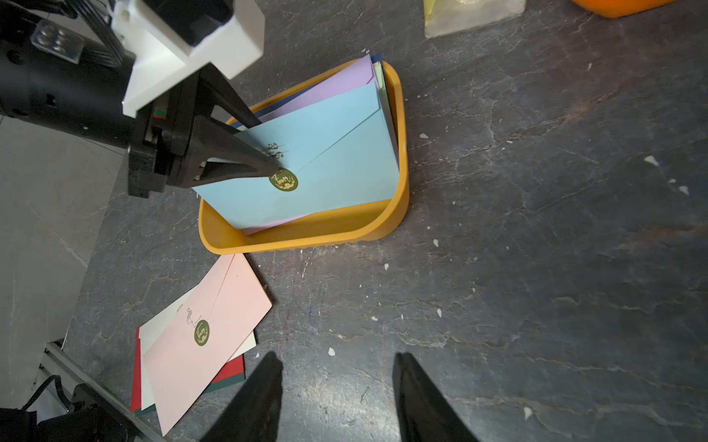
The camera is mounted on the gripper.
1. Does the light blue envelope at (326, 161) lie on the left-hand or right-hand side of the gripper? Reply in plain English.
To grasp the light blue envelope at (326, 161), the jaws have to slide left.
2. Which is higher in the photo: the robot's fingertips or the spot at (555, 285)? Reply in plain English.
In the photo, the spot at (555, 285) appears higher than the robot's fingertips.
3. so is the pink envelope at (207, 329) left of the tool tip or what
yep
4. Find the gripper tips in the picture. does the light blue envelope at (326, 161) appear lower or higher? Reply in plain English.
The light blue envelope at (326, 161) is higher in the picture.
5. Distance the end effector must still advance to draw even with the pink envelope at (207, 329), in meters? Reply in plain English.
Looking down the gripper's axis, the fingertips are behind the pink envelope at (207, 329) by 0.171 meters.
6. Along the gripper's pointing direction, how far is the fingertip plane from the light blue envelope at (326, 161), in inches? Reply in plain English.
In the gripper's forward direction, the gap from the tips to the light blue envelope at (326, 161) measures 5.9 inches.
